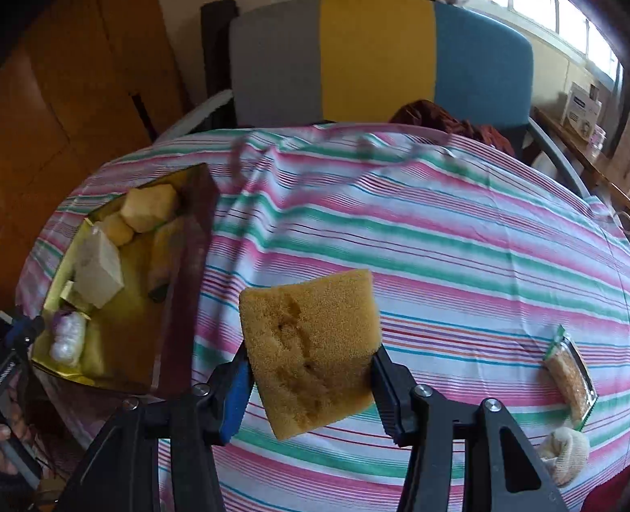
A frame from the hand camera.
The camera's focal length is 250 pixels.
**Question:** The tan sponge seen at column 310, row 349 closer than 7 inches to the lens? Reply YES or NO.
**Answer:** YES

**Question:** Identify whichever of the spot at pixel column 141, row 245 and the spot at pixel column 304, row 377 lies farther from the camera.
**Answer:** the spot at pixel column 141, row 245

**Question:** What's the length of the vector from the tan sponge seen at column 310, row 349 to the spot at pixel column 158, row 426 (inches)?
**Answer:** about 2.7 inches

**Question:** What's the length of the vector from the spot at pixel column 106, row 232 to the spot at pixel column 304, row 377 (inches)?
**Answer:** about 14.4 inches

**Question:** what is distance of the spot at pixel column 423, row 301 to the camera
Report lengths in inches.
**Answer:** about 8.3 inches

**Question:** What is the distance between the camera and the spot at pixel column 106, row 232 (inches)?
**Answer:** about 10.8 inches

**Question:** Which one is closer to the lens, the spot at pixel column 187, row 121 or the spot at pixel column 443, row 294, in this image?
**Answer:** the spot at pixel column 443, row 294

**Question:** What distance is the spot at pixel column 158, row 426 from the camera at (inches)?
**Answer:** about 2.1 inches

